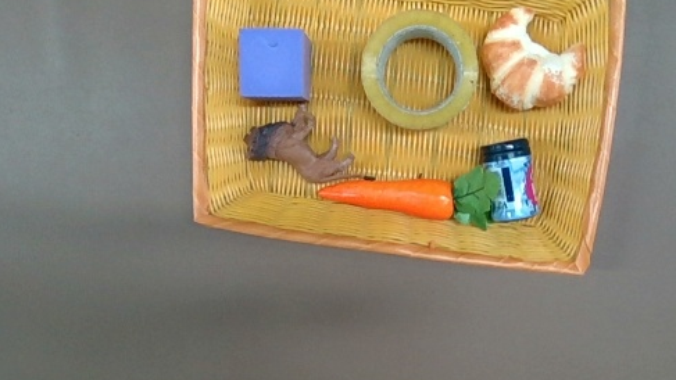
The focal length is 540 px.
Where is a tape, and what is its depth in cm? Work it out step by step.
Location: (433, 25)
Endpoints: (411, 11), (428, 127)
Size in the image = √((428 − 411)² + (127 − 11)²) = 117 px
Physical size ≈ 10.9 cm
Depth = focal length × physical size / size in the image = 540 × 10.9 / 117 = 50.3 cm
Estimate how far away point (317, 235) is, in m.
0.530
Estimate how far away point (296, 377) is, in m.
0.610
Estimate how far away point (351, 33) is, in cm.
55.2
